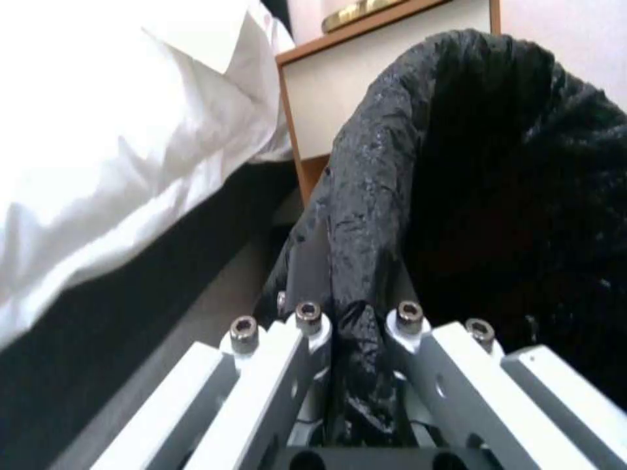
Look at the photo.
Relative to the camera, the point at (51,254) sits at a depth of 28 centimetres.
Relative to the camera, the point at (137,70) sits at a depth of 37 centimetres.
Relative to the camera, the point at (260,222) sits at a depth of 69 centimetres.
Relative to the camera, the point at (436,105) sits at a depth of 15 centimetres.
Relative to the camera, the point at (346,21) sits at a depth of 58 centimetres.
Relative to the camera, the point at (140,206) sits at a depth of 36 centimetres.
